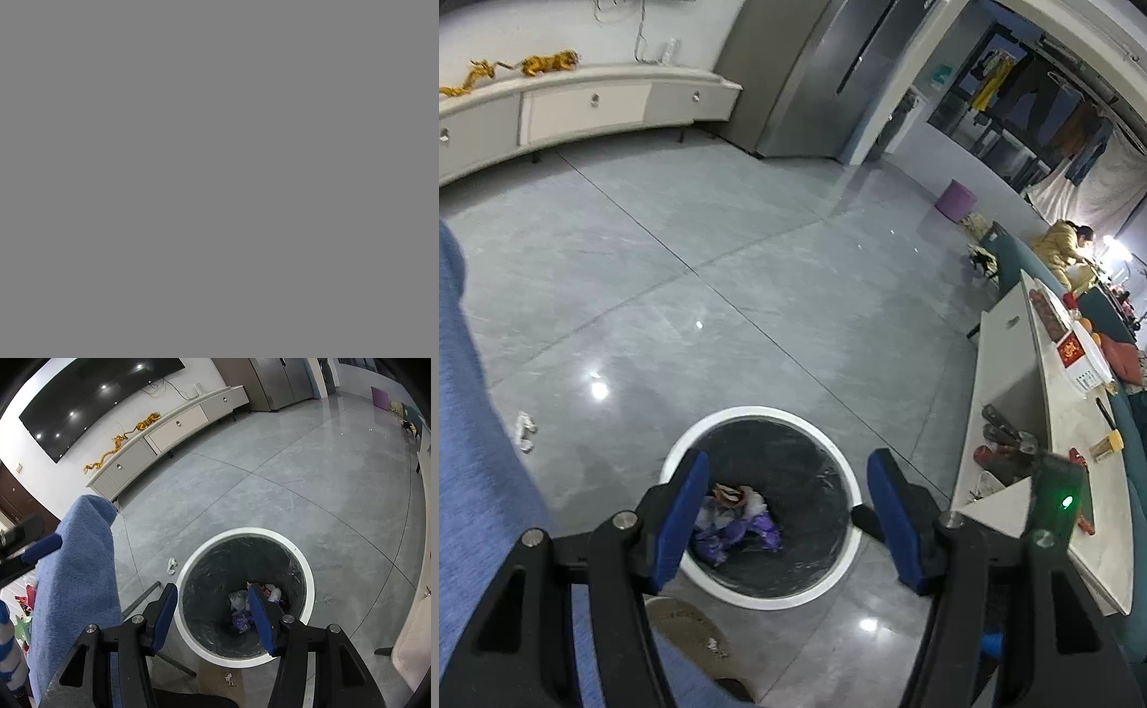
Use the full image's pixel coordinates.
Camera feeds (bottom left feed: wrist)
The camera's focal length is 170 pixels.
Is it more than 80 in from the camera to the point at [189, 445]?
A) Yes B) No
B
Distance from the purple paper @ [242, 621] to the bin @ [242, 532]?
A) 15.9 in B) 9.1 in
B
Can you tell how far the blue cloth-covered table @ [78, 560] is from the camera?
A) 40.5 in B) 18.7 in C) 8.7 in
C
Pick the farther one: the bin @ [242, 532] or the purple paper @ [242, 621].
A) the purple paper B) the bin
A
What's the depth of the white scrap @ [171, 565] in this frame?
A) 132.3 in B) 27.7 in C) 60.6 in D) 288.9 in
B
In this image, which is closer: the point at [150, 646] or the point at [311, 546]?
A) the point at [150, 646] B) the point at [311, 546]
A
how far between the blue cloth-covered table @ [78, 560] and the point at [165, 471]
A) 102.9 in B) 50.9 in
B
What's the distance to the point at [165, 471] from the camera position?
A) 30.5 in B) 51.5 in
B
